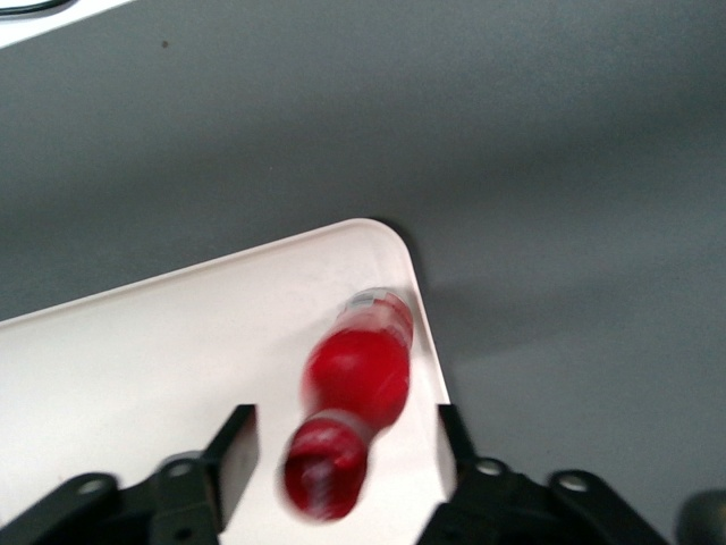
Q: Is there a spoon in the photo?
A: No, there isn't.
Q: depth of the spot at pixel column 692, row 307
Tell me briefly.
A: Along the camera's viewing axis, the spot at pixel column 692, row 307 is 30.0 centimeters out.
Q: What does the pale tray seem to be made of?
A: Smooth plastic
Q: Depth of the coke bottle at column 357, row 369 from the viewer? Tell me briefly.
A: Along the camera's viewing axis, the coke bottle at column 357, row 369 is 18.6 centimeters out.
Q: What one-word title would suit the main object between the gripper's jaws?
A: Bottle
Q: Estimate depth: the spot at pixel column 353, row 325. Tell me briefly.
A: The z-distance from the camera to the spot at pixel column 353, row 325 is 21.7 centimeters.
